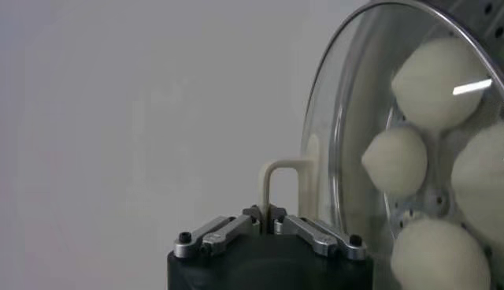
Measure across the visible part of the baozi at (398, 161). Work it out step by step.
Physical span ≈ 6.0 cm
Endpoints: (370, 178), (425, 147)
Span in the image = sqrt((425 - 370)^2 + (178 - 147)^2) = 63 px
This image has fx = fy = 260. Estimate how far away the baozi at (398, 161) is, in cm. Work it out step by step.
Depth = focal length * physical span / span in the image = 260 * 6.0 / 63 = 24.8 cm
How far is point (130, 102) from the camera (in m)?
0.525
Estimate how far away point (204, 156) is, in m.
0.541
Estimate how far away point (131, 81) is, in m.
0.522
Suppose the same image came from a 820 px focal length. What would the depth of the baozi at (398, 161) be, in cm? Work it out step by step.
Depth = focal length * physical span / span in the image = 820 * 6.0 / 63 = 78.1 cm
